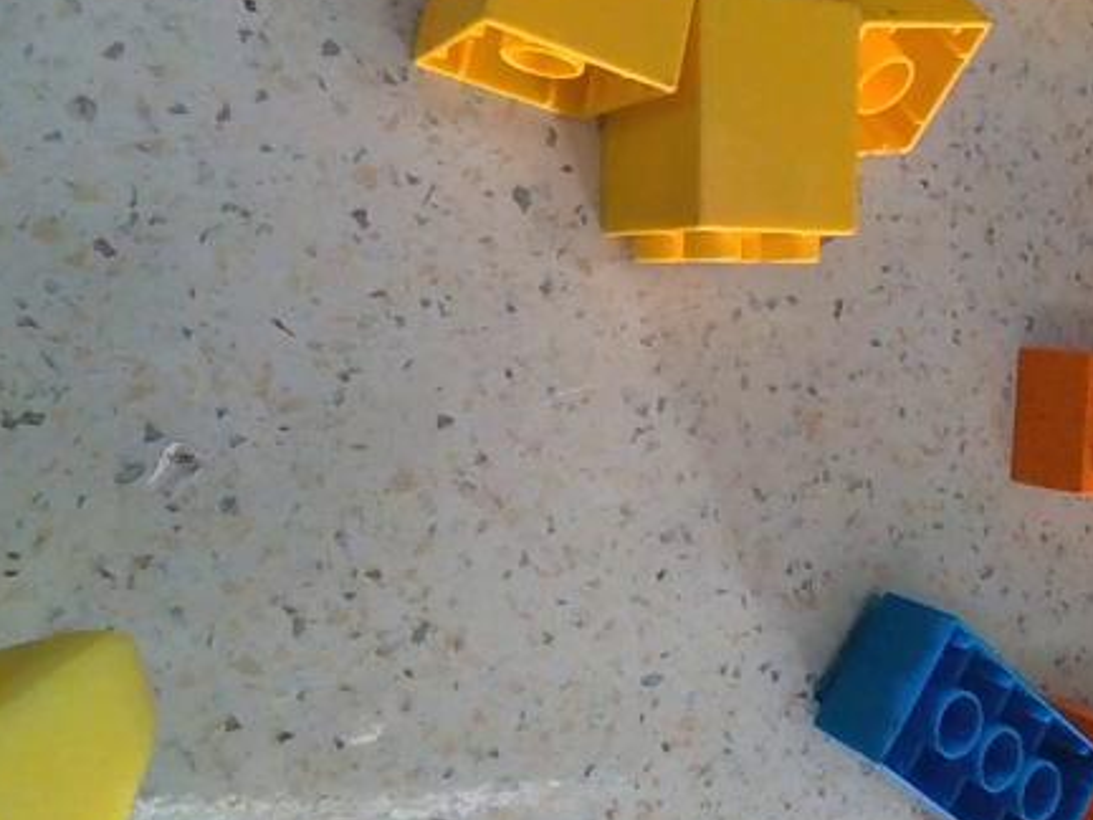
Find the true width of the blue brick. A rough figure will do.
31 mm

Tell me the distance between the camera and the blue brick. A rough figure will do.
195 mm

